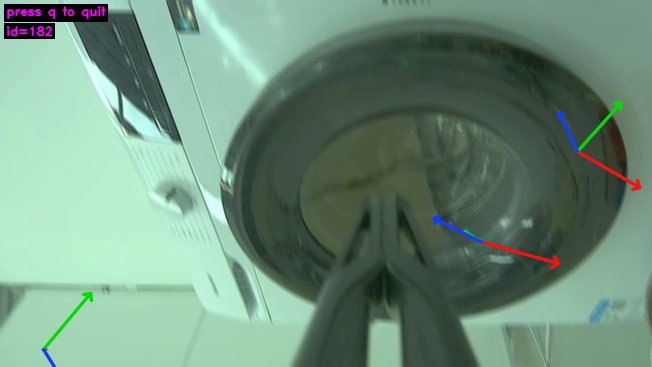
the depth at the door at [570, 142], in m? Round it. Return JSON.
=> {"estimate_m": 0.38}
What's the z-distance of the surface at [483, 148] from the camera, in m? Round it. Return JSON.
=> {"estimate_m": 0.49}
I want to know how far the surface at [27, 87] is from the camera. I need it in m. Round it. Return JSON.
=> {"estimate_m": 1.20}
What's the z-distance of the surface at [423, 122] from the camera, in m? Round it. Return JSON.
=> {"estimate_m": 0.47}
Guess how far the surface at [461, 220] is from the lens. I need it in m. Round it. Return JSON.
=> {"estimate_m": 0.58}
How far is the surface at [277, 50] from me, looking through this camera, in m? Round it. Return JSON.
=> {"estimate_m": 0.40}
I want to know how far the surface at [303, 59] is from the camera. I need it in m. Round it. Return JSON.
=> {"estimate_m": 0.40}
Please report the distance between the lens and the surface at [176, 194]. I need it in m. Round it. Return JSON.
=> {"estimate_m": 0.56}
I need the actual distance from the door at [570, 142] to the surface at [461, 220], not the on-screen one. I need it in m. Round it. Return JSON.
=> {"estimate_m": 0.23}
